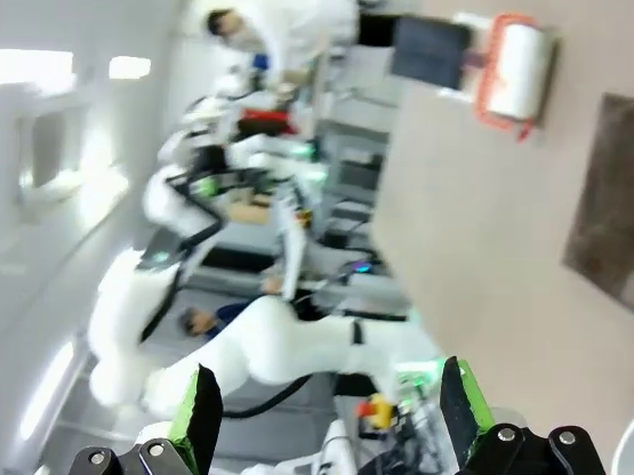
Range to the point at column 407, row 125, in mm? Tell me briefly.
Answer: The point at column 407, row 125 sits 794 millimeters from the camera.
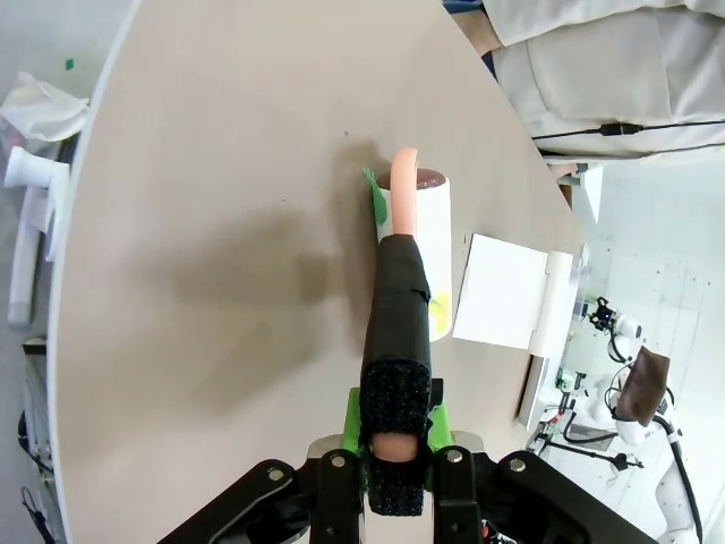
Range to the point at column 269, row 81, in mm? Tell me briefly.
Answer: The point at column 269, row 81 sits 169 millimeters from the camera.
